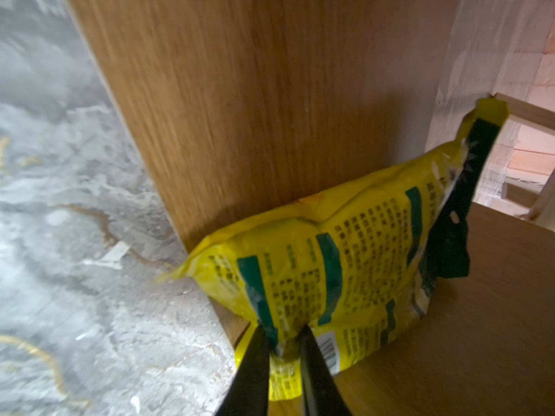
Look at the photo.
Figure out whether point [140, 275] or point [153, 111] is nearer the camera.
point [153, 111]
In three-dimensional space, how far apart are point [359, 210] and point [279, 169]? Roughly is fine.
approx. 34 millimetres
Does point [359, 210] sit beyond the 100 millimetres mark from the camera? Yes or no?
no
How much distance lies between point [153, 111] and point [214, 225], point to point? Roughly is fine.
approx. 38 millimetres
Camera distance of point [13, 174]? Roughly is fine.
approx. 63 millimetres
